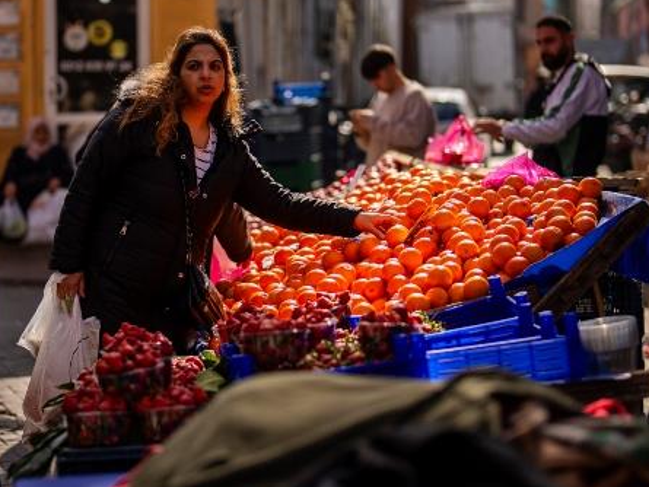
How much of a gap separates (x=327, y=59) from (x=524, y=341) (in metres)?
43.7

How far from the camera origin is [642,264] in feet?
25.5

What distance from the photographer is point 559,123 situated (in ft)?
39.1

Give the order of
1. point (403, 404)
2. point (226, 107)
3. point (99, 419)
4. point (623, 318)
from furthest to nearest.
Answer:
point (226, 107)
point (623, 318)
point (99, 419)
point (403, 404)

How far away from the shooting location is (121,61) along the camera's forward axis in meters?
21.0

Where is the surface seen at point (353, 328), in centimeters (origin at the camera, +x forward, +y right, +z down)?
(636, 9, 26)

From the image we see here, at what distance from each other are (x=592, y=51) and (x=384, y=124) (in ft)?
114

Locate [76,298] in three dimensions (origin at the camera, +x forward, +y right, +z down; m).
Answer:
(7.57, -0.91, 0.20)

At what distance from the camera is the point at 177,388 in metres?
5.44

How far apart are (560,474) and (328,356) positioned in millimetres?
2139

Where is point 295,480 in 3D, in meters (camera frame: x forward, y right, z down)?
(3.63, -0.05, 0.42)

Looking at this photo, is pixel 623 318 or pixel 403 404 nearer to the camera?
pixel 403 404

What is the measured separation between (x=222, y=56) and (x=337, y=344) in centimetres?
186

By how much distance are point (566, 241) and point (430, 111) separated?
749 centimetres

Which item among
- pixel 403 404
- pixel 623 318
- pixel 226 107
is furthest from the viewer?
pixel 226 107

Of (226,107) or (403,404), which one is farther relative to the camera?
(226,107)

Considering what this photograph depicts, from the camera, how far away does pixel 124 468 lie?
5118mm

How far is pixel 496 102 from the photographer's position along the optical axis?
5043cm

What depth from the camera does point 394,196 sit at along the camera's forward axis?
907 cm

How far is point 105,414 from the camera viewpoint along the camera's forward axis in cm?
513

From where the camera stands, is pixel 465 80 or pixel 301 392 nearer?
pixel 301 392

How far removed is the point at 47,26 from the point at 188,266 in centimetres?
1386

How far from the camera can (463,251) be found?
7637 millimetres
